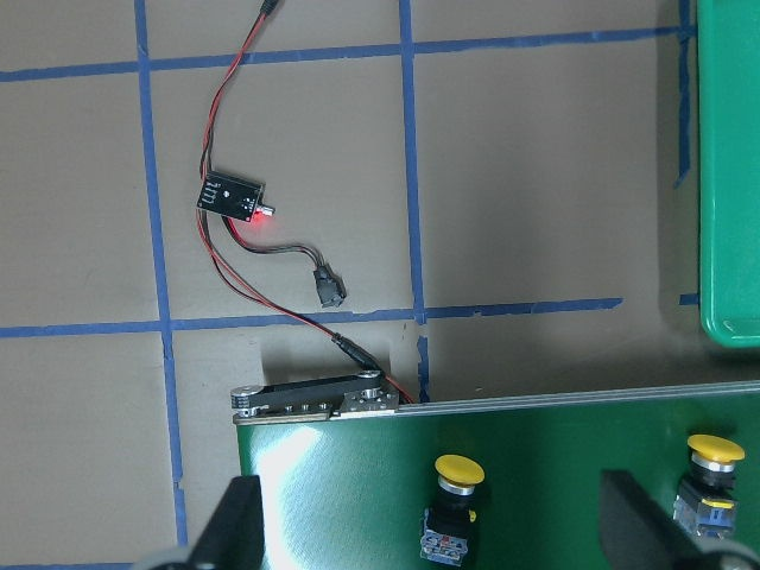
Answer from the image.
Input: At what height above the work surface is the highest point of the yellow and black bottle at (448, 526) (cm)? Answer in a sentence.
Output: Its top is 9.0 cm up.
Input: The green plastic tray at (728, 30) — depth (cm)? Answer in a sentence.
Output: Its depth is about 48.0 cm.
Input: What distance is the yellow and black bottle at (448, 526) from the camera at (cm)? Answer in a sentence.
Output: I'd estimate 43.5 cm.
